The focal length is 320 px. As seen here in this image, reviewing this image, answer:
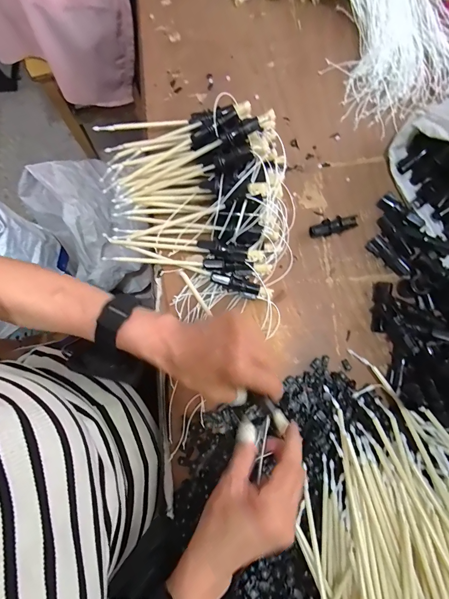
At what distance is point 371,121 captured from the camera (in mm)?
480

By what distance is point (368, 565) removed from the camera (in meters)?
0.320

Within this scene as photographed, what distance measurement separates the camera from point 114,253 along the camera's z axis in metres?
0.741

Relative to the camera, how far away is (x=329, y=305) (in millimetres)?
432

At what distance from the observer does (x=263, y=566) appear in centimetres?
35.0

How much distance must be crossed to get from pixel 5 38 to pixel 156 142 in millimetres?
598

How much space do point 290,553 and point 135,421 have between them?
0.229 m

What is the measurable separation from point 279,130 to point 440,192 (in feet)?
0.807

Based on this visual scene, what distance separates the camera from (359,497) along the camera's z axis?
1.127ft

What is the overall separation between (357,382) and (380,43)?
0.502 metres

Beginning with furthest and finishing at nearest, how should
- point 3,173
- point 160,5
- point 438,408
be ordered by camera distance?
point 3,173 → point 160,5 → point 438,408

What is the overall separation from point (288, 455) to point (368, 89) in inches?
20.79

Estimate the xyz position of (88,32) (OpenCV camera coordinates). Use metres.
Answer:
(-0.288, -0.564, 0.667)

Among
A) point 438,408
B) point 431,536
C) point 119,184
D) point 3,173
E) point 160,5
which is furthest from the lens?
point 3,173

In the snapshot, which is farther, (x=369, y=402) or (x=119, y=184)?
(x=119, y=184)

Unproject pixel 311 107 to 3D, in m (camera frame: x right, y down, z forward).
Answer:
(0.136, -0.299, 0.492)

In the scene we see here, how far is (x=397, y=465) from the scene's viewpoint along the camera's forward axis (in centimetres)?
34.7

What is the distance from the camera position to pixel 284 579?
13.69 inches

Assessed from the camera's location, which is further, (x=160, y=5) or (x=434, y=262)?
(x=160, y=5)

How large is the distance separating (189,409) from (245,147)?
0.325 meters

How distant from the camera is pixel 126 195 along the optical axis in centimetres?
43.8

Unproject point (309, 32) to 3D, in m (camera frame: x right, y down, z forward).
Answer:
(0.139, -0.435, 0.516)

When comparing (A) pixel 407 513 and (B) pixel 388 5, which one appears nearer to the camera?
(A) pixel 407 513
